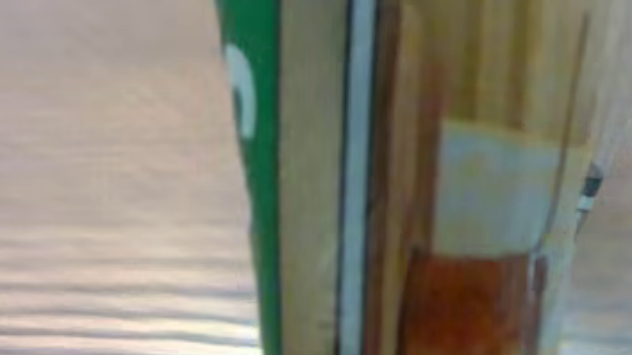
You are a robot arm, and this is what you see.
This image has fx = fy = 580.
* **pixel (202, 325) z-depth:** 26.0cm
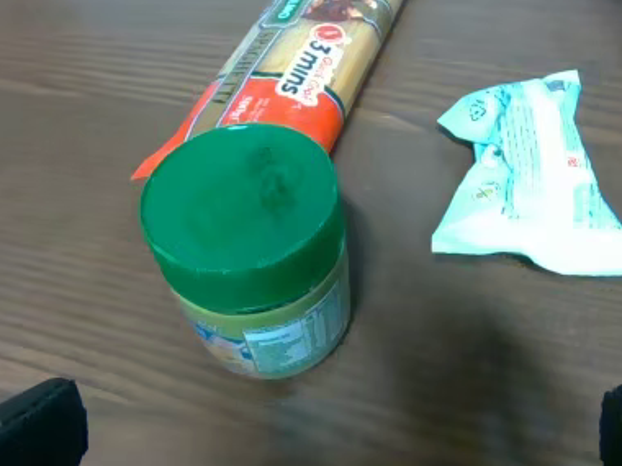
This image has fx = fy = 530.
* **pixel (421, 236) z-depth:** 25.8cm
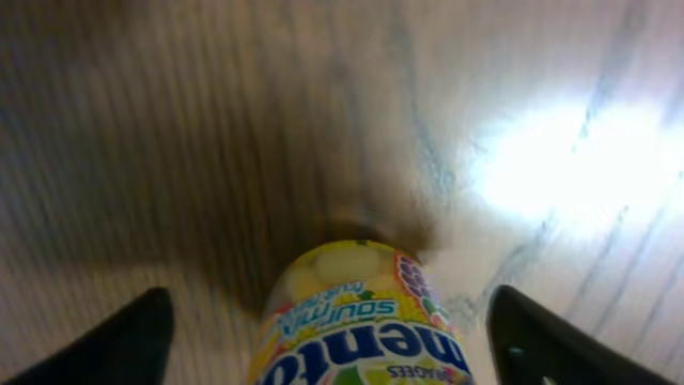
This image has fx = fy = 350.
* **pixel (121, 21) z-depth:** 9.0cm
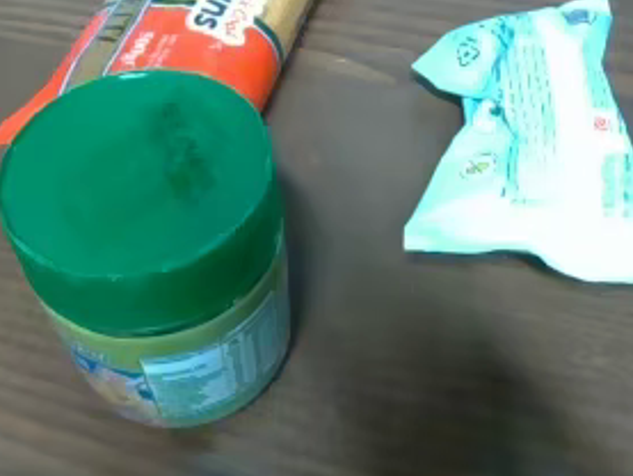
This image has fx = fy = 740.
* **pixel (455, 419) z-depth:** 22.0cm
